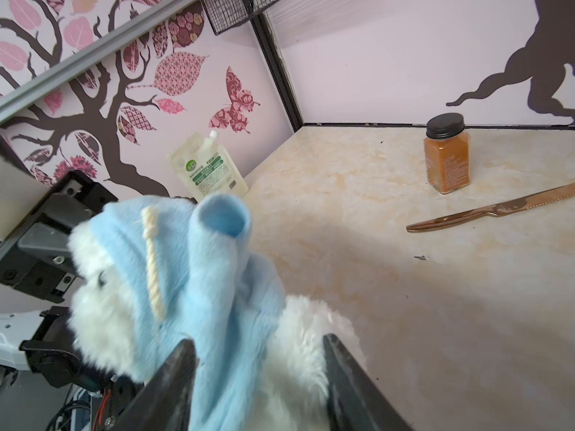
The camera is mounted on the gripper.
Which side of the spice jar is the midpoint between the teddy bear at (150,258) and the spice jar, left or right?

left

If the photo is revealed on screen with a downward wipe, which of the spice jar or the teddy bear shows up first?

the spice jar

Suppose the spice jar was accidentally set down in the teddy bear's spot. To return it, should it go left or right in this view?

right

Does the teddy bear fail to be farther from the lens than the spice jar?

yes

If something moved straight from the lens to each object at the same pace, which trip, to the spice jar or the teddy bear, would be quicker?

the teddy bear

